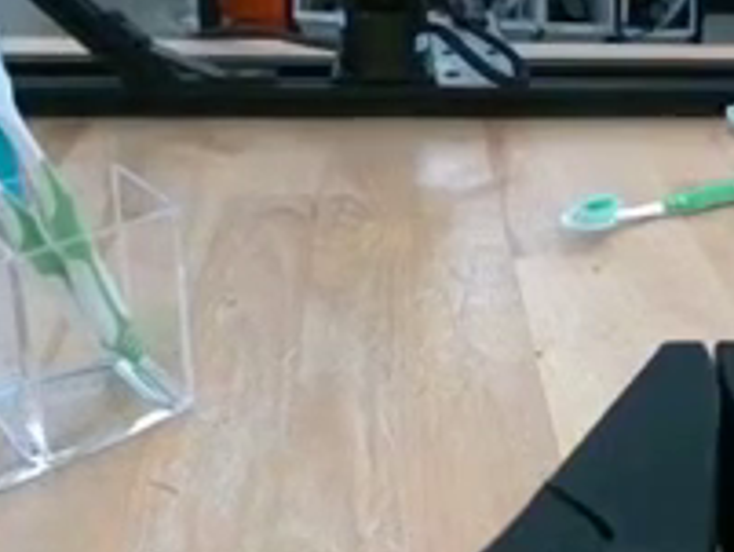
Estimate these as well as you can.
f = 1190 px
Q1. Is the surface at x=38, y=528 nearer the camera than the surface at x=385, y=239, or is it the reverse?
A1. The surface at x=38, y=528.

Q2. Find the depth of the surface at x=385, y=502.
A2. 39.1 centimetres.

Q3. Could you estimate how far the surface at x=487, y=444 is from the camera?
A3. 41.8 centimetres.

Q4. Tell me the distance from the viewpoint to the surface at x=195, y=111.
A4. 75.8 centimetres.

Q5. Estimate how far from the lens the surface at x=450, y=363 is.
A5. 46.9 centimetres.

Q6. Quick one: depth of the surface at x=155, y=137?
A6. 72.0 centimetres.

